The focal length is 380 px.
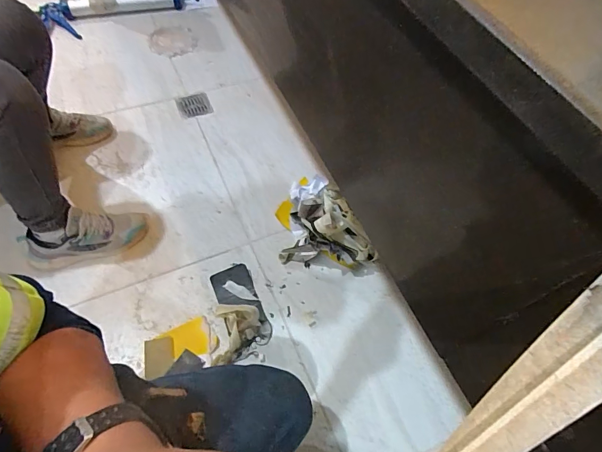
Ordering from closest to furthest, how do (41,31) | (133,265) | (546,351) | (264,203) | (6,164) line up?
(546,351) → (6,164) → (41,31) → (133,265) → (264,203)

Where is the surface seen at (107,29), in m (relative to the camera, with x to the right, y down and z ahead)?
(-0.698, -0.713, 1.409)

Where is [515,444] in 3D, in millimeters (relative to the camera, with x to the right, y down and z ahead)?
(76, 77, 129)

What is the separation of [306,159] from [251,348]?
23.39 inches

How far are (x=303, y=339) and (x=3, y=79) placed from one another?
2.398ft

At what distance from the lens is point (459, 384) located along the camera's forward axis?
813 millimetres

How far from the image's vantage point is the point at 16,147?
659 millimetres

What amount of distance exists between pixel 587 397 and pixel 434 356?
802 millimetres

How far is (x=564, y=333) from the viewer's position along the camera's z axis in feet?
0.433

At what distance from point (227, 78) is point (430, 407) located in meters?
1.174

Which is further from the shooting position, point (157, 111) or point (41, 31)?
point (157, 111)

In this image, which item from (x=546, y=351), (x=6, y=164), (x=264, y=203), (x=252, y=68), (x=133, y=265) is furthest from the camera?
(x=252, y=68)

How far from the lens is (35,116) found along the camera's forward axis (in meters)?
0.635

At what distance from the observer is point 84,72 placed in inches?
51.26

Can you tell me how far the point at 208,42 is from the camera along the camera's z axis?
1421 millimetres

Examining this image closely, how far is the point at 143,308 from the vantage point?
2.955 feet

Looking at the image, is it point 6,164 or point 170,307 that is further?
point 170,307

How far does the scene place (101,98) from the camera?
4.012ft

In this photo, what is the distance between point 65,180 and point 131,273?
0.341 meters

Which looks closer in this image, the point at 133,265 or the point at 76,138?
the point at 133,265

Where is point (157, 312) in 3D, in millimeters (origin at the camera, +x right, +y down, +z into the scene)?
(-334, 203, 896)

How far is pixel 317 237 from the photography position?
91.9 centimetres

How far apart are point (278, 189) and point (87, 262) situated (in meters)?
0.521
